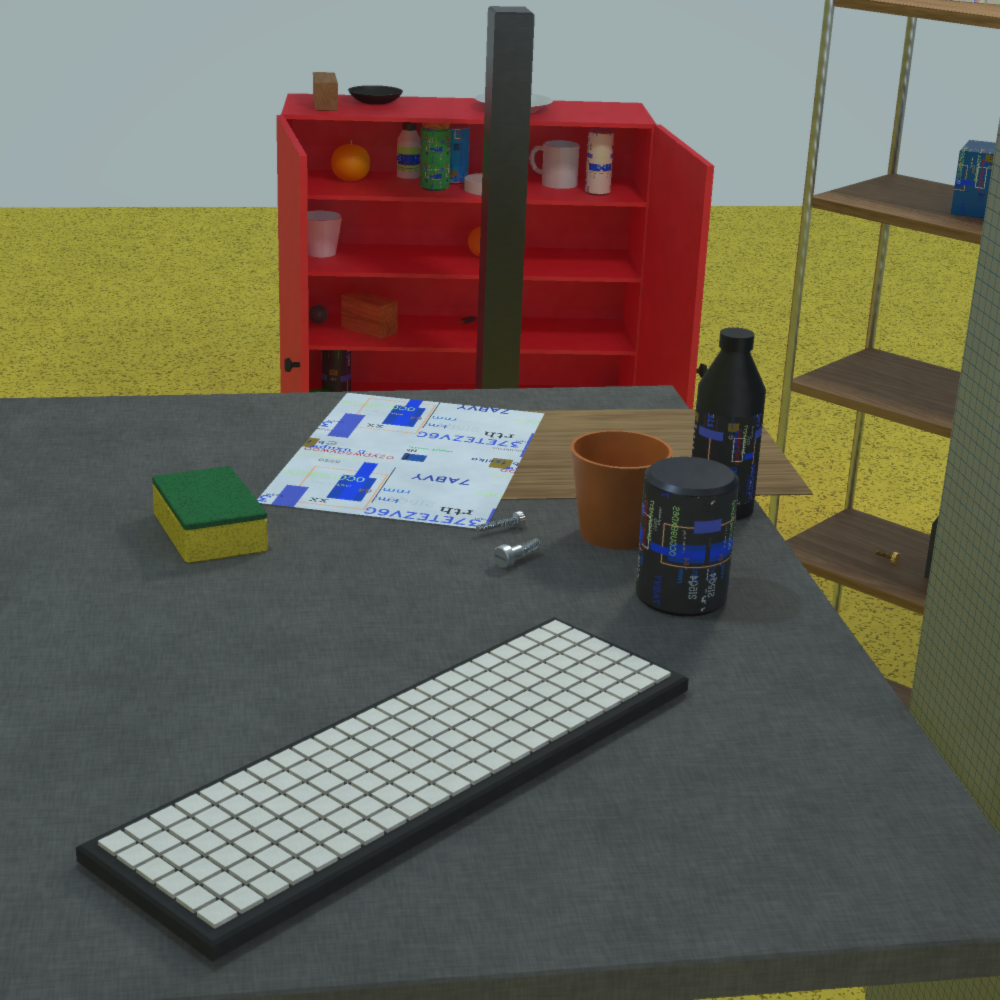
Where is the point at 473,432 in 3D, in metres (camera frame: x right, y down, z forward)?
(-0.026, -0.067, 1.697)

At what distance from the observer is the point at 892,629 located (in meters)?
3.24

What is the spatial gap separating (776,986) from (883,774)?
8.60 inches

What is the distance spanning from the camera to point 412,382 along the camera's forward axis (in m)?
3.90

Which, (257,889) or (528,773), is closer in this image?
(257,889)

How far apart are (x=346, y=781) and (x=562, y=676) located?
20.1cm

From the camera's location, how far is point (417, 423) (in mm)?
1714

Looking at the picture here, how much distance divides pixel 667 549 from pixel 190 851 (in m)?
0.48

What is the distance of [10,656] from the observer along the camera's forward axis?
1.25 metres

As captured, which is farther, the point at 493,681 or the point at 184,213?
the point at 184,213

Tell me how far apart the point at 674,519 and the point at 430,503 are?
29.3 cm

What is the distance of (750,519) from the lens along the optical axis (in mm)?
1530

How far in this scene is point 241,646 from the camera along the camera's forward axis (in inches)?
50.40

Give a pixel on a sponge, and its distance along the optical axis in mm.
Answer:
[209, 514], 1409 mm

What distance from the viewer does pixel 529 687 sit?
1208 millimetres

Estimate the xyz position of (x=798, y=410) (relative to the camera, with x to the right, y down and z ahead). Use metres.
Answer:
(0.756, -0.227, 4.320)

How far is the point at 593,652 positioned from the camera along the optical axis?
1.26m

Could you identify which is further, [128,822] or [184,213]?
[184,213]
